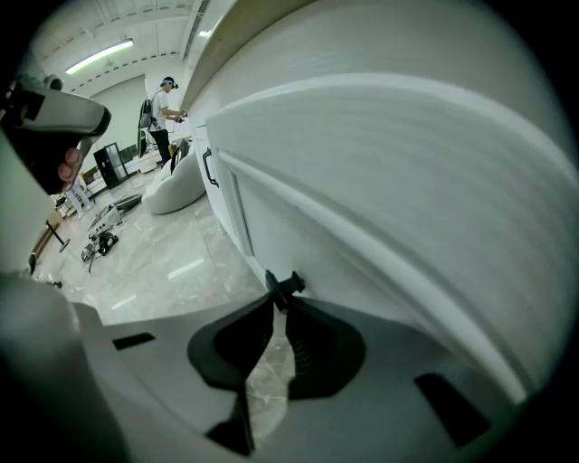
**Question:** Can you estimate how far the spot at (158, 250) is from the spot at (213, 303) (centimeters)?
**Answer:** About 63.2 cm.

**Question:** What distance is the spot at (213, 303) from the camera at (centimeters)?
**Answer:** About 56.6 cm.

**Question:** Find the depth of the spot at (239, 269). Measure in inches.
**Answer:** About 28.0 in.

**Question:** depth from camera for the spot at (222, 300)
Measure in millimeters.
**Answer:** About 580 mm.

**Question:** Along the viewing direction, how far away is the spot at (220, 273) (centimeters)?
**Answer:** About 68.5 cm.

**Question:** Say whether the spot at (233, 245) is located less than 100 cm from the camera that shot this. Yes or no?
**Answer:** Yes.

